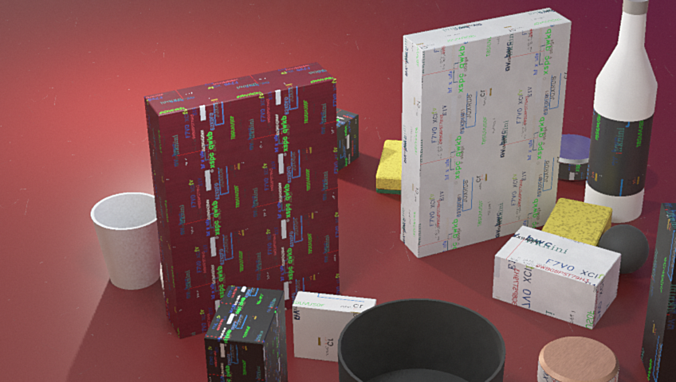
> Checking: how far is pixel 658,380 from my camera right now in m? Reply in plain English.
Its depth is about 1.31 m.
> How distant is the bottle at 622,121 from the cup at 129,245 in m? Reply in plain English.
They're about 0.63 m apart.
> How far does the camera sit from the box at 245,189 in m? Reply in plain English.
1.37 m.
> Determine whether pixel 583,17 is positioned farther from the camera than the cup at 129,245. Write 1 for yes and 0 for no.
1
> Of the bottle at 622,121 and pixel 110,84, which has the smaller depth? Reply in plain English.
The bottle at 622,121 is nearer the lens.
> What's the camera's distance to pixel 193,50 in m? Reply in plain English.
It's about 2.15 m away.
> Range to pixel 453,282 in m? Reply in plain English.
Somewhere near 1.52 m.
